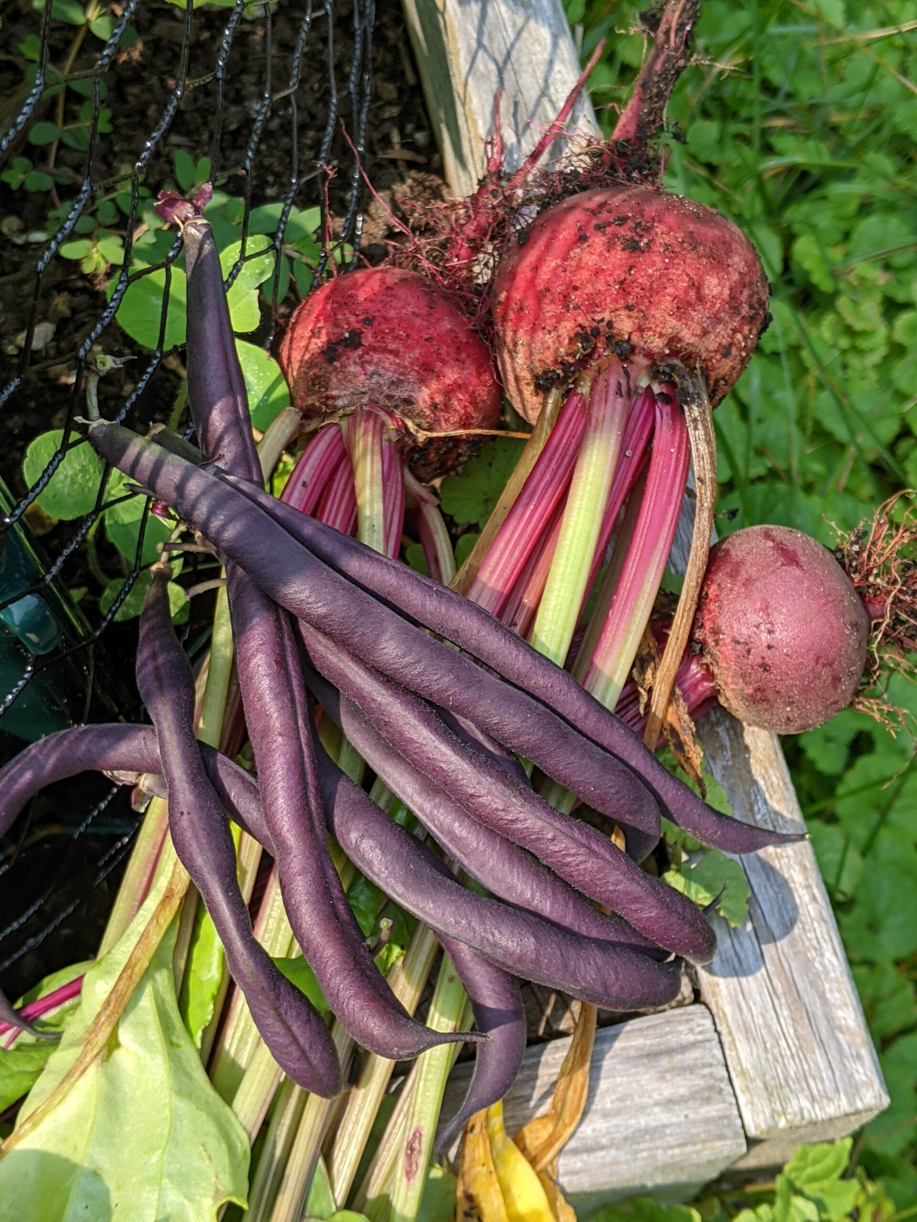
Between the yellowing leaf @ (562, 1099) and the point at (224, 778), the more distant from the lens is the yellowing leaf @ (562, 1099).
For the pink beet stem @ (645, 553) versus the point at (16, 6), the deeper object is the point at (16, 6).
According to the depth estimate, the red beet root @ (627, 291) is 30.2 cm from the camera.
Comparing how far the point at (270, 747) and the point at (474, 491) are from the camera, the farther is the point at (474, 491).
